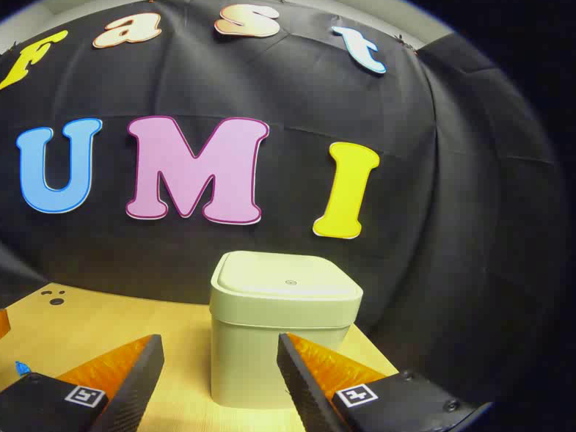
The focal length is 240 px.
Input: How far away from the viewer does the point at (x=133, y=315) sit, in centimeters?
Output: It's about 51.8 centimeters away.
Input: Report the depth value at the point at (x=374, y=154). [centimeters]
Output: Somewhere near 63.7 centimeters.
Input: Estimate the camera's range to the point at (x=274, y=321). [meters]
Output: Close to 0.242 meters.
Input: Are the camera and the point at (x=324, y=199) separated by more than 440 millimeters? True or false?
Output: true
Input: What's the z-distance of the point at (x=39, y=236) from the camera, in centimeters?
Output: 43.2 centimeters, roughly.
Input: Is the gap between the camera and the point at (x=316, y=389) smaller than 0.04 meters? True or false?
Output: false
